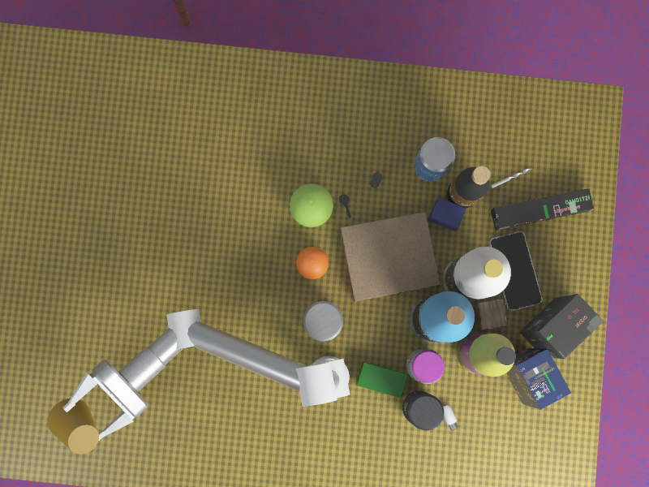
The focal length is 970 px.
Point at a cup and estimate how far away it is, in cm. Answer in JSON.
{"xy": [74, 426], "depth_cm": 167.5}
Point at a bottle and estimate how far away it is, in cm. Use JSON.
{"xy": [443, 317], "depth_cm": 162.8}
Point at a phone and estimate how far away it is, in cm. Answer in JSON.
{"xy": [522, 271], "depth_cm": 191.4}
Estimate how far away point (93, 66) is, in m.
1.95
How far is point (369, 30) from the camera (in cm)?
285.8
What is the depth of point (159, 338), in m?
1.76
